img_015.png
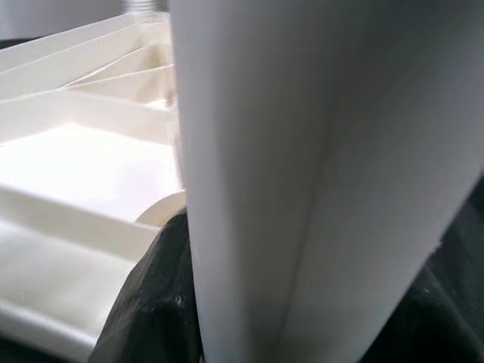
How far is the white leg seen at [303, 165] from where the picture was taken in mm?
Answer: That's 53 mm.
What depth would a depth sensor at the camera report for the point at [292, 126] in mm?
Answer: The depth is 51 mm.
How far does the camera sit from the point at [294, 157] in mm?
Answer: Somewhere near 53 mm.
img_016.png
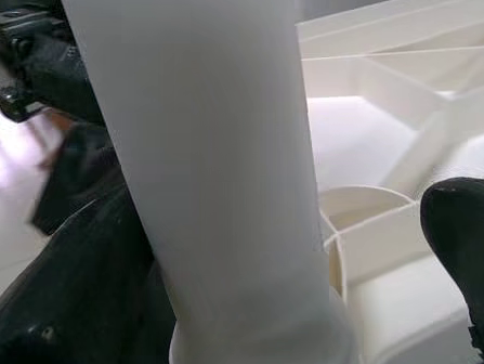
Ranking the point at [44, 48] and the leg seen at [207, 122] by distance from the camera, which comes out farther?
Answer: My answer is the point at [44, 48].
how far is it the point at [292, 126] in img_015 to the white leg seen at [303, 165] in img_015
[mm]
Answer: The distance is about 7 mm.
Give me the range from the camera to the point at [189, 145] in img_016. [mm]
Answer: Depth: 68 mm.
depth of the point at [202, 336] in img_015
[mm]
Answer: About 62 mm.
